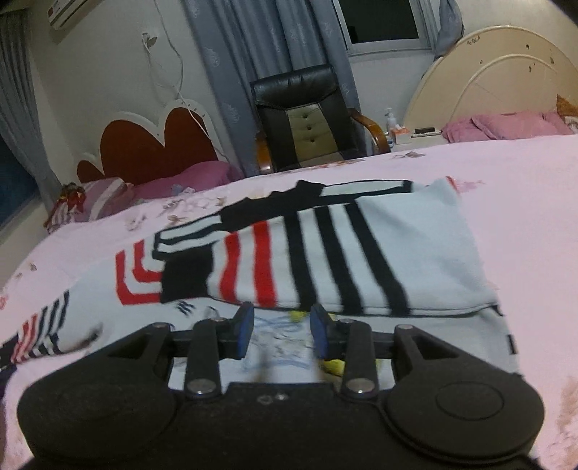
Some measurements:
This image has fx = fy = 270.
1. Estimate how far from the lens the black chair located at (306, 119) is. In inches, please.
The depth is 48.3 inches.
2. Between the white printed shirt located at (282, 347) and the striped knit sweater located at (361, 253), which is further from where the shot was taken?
Probably the striped knit sweater.
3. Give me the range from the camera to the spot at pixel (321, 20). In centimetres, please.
The camera is 101.3 centimetres from the spot at pixel (321, 20).
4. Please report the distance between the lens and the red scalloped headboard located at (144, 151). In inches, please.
Approximately 64.3 inches.
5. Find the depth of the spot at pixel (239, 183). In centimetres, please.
Its depth is about 48.3 centimetres.
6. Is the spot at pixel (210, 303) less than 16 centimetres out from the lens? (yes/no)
No.
